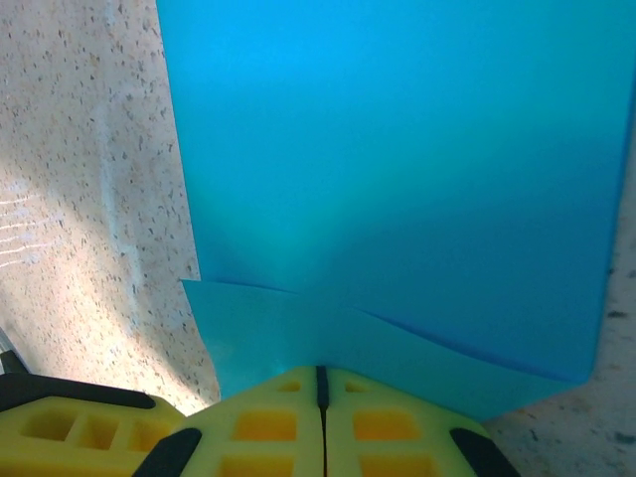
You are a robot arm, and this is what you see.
camera range to the spot at (590, 397):
57mm
distance between the spot at (316, 439) and the spot at (461, 223):
41mm
estimated depth of the spot at (461, 223):
63mm
